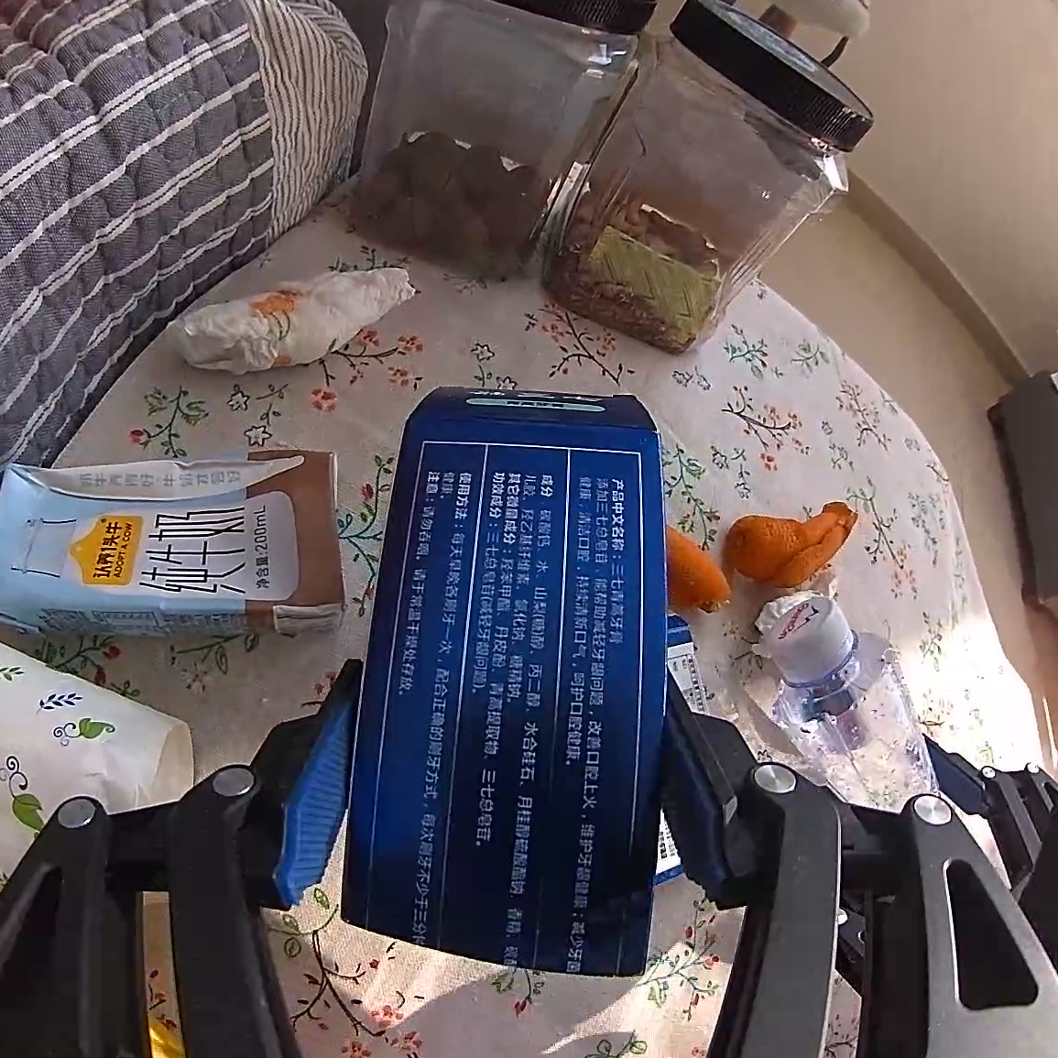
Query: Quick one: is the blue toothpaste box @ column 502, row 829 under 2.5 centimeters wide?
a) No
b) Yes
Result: a
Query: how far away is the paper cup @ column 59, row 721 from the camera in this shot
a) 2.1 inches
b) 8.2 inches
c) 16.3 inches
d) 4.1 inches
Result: d
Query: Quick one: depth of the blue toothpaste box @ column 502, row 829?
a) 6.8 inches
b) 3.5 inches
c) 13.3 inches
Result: b
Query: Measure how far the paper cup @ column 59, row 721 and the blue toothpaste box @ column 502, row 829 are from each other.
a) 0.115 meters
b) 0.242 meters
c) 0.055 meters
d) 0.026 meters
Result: a
